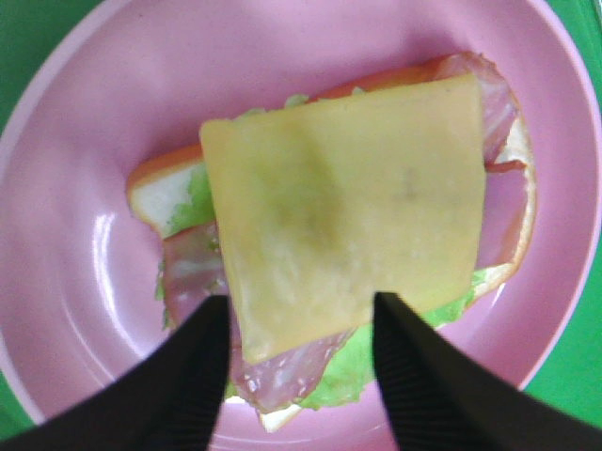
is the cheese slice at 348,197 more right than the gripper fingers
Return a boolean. True
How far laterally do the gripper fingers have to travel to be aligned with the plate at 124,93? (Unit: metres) Left 0.050 metres.
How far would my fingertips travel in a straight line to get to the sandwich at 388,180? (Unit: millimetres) 52 millimetres.
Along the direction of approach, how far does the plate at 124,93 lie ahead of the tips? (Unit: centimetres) 3.7 centimetres.
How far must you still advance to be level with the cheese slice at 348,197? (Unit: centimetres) 3.1 centimetres.
